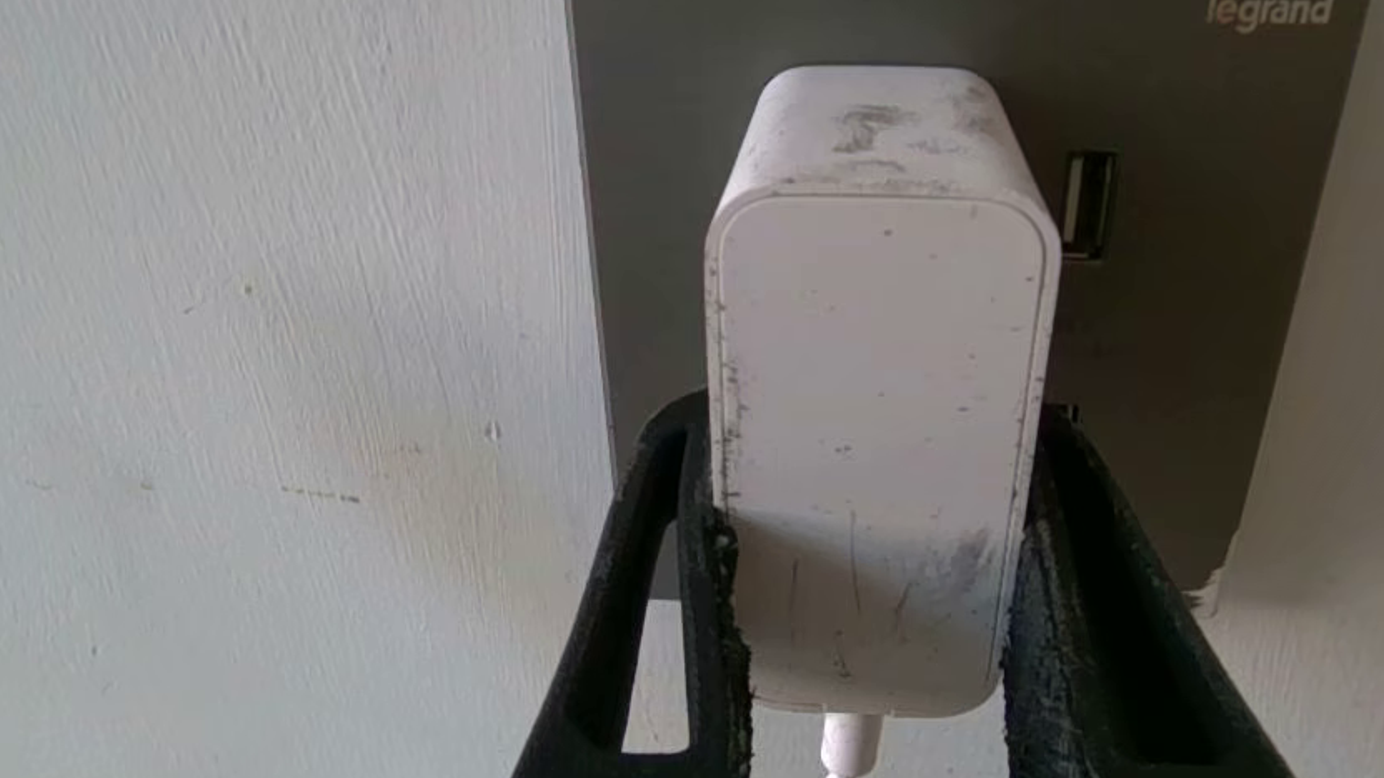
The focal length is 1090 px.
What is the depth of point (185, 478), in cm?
18.5
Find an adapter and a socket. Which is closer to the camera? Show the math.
Adapter: at (880, 397), depth ≈ 10.1 cm
Socket: at (1198, 279), depth ≈ 13.8 cm
Comparison: 10.1 < 13.8
Closer to the camera: adapter
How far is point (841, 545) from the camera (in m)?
0.109
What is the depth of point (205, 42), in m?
0.147
